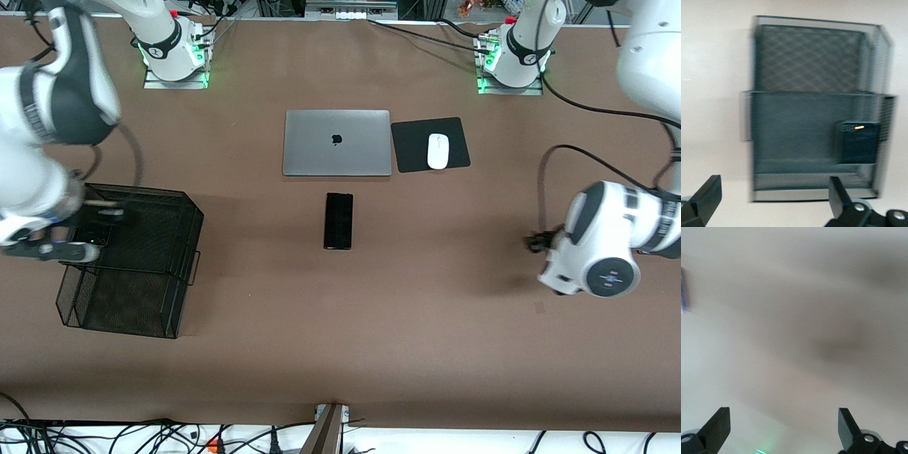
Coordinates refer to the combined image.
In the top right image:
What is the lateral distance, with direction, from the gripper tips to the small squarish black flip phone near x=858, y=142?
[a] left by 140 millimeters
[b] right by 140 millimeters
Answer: [b] right by 140 millimeters
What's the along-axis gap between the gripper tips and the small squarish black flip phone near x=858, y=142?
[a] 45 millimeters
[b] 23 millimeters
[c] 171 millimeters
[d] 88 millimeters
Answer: [c] 171 millimeters
